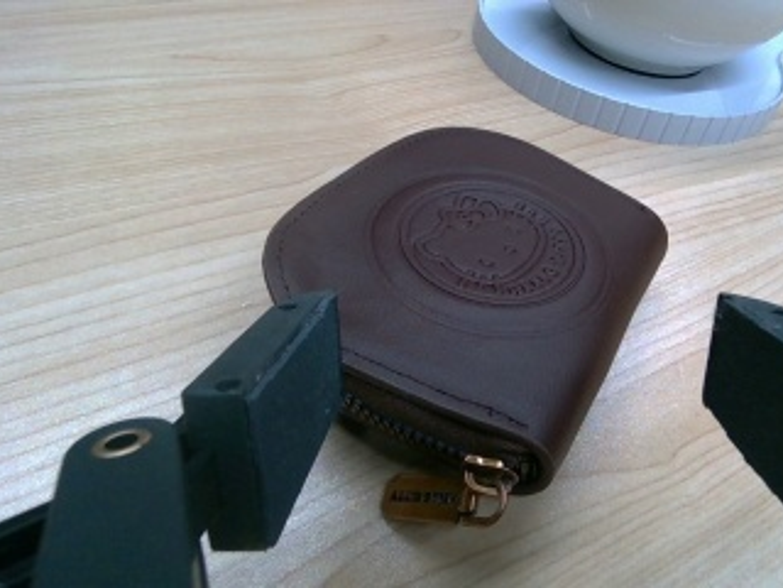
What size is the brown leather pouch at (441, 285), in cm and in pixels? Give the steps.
Physical span: about 8.6 cm
Edges: (298, 208), (606, 374)
Apparent span = sqrt((606 - 298)^2 + (374 - 208)^2) = 350 px
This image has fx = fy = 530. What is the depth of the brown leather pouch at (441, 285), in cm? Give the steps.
Depth = focal length * physical span / apparent span = 530 * 8.6 / 350 = 13.0 cm
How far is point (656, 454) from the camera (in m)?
0.140
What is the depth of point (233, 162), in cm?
18.8
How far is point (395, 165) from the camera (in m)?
0.154
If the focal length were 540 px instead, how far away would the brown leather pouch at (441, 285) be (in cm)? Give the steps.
Depth = focal length * physical span / apparent span = 540 * 8.6 / 350 = 13.3 cm
